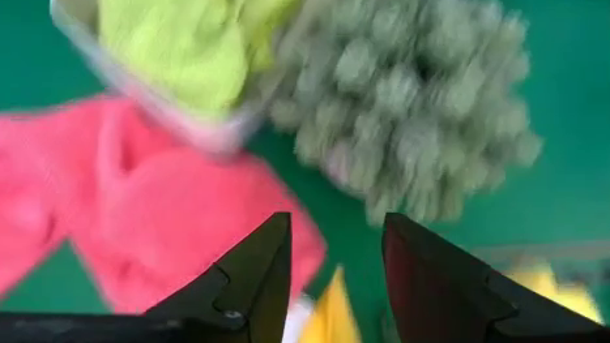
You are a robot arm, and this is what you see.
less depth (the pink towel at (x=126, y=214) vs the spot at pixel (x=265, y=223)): The spot at pixel (x=265, y=223)
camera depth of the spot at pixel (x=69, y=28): 234 mm
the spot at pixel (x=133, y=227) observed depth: 240 mm
